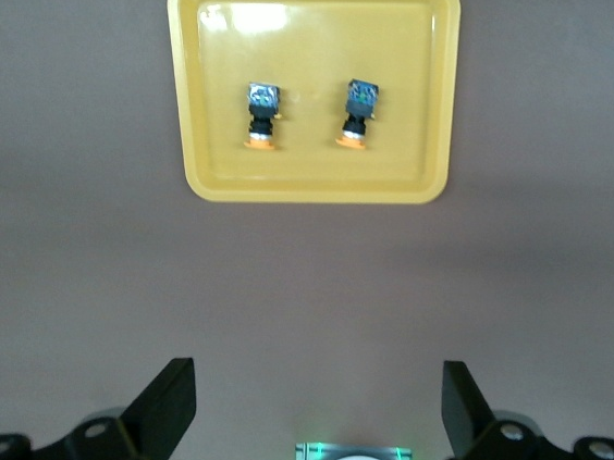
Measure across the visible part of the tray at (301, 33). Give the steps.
Physical span ~ 33.4 cm
Edge pixels: (177, 86), (453, 89)
Span in pixels = sqrt((453 - 177)**2 + (89 - 86)**2) = 276 px
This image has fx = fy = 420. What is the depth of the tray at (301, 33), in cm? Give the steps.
Depth = focal length * physical span / span in pixels = 420 * 33.4 / 276 = 50.8 cm
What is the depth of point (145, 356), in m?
0.651
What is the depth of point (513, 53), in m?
0.515
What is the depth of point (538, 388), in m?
0.665
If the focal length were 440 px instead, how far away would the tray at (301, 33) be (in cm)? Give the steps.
Depth = focal length * physical span / span in pixels = 440 * 33.4 / 276 = 53.2 cm
